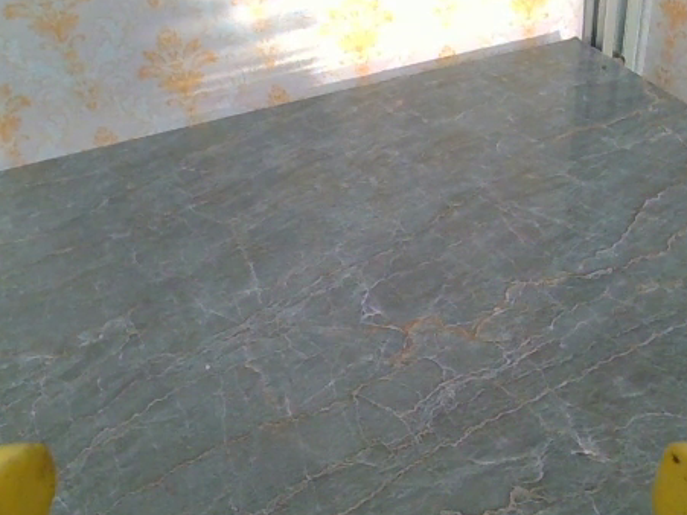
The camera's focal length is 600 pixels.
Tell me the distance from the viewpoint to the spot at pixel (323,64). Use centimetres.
47.6
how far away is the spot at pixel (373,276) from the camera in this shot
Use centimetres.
27.8
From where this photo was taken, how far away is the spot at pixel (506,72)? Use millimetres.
433
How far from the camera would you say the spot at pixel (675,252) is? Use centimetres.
25.7
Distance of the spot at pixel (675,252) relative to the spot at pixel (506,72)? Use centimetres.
22.3
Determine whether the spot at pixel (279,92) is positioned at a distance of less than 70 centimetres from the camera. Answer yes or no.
Yes.
